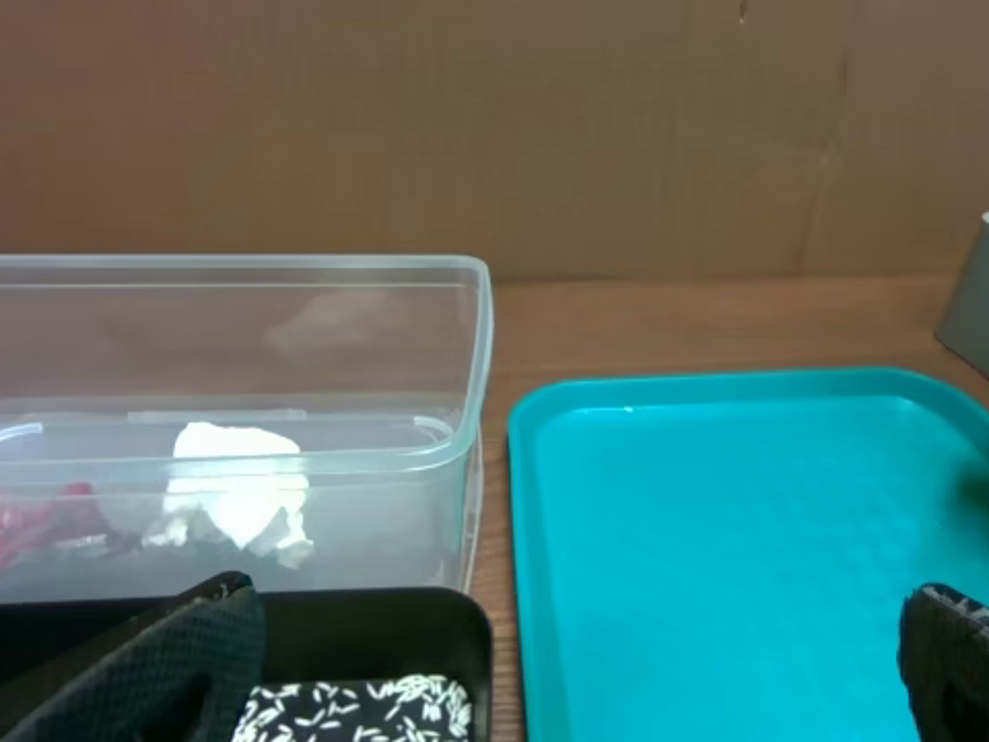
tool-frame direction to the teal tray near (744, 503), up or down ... down
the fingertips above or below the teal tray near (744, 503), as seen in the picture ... below
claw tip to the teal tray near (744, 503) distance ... 0.282 m
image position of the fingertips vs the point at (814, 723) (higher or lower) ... higher
